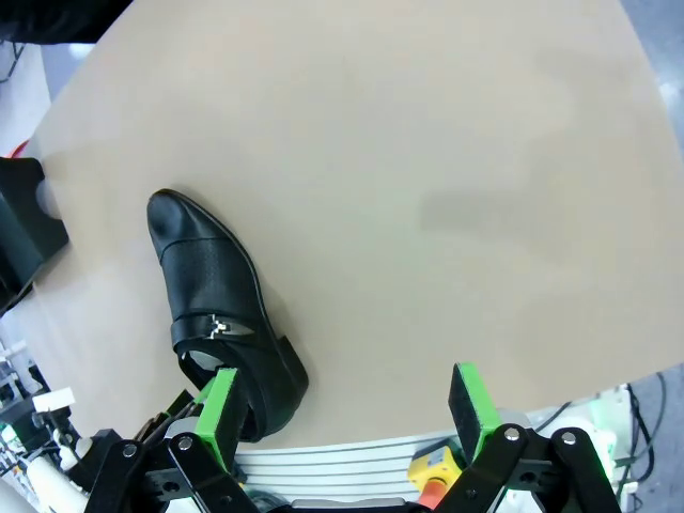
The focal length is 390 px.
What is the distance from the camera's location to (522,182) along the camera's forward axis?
280mm

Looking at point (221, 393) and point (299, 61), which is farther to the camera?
point (299, 61)

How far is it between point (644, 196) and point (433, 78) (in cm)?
20.0

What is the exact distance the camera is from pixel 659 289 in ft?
0.848

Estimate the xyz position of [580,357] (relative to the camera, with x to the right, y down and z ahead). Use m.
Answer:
(0.219, 0.085, 0.303)

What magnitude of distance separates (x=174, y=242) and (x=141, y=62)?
0.219 meters

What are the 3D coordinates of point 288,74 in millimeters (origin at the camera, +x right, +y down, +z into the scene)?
(-49, -170, 315)

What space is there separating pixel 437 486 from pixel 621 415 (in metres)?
0.287

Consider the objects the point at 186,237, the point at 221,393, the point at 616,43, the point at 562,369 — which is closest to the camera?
the point at 221,393

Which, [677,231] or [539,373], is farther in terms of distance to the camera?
[539,373]

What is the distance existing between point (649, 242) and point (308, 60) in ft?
1.091

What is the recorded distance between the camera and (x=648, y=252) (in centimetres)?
25.5

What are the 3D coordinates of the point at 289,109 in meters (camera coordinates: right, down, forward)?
(-0.048, -0.139, 0.326)

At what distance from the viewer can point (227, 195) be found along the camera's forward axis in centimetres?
37.5

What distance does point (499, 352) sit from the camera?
33.0cm

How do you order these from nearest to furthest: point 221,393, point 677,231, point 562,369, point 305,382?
1. point 221,393
2. point 677,231
3. point 562,369
4. point 305,382

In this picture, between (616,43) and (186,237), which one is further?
(186,237)

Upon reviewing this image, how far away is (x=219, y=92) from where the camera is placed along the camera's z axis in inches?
13.49

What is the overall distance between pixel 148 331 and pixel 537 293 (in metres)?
0.482

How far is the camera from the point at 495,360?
334 mm

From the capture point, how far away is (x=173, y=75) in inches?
13.92

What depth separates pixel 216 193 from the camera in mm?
379

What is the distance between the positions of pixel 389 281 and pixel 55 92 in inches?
91.91
